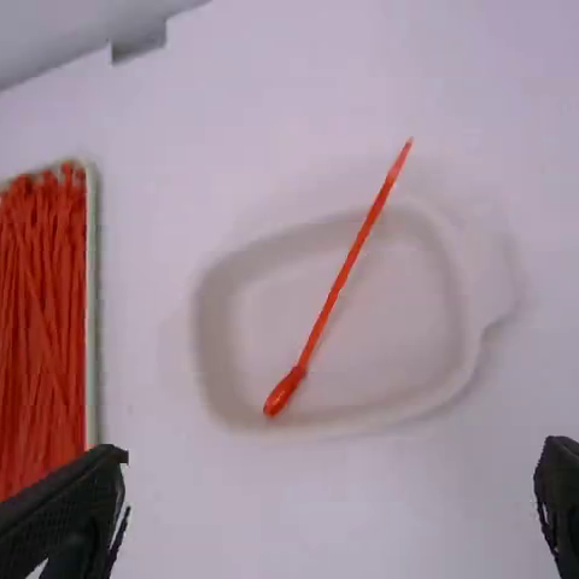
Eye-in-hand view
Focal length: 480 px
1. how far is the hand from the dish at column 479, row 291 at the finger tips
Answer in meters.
0.212 m.
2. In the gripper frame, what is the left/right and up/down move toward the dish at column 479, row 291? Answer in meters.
Right: 0.088 m, down: 0.049 m.
